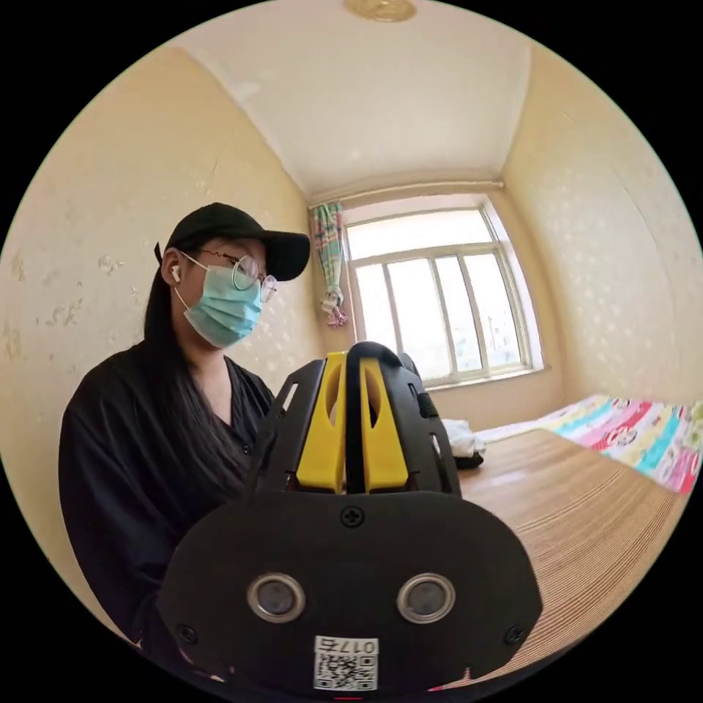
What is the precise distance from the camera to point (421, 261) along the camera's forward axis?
1.722 m

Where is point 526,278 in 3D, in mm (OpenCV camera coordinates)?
(1514, -708, 1314)

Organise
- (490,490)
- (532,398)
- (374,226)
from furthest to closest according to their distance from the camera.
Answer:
1. (374,226)
2. (532,398)
3. (490,490)

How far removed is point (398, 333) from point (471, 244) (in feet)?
3.796

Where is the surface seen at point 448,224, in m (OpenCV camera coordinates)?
(0.951, -1.346, 1.647)

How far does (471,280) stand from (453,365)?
0.803 meters

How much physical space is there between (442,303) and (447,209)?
1057 mm

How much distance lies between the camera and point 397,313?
1750 mm

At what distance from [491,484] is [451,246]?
6.279 feet

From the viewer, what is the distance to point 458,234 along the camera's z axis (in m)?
1.628

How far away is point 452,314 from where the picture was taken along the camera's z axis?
5.345 ft

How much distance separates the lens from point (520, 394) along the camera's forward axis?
1317 millimetres

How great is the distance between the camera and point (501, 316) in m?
1.526

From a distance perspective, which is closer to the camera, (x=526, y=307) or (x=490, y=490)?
(x=490, y=490)

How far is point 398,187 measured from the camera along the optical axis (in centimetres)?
150.6

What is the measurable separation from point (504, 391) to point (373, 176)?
220.5 cm

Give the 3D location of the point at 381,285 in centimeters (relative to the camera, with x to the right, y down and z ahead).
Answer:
(26.1, -68.9, 180.3)

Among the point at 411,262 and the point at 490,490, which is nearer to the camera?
the point at 490,490

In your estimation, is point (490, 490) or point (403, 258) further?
point (403, 258)

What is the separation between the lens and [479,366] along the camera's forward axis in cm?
155.0

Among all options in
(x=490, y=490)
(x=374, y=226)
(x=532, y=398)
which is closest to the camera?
(x=490, y=490)

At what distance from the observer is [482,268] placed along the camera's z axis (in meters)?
1.581

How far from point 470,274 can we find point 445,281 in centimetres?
26.4
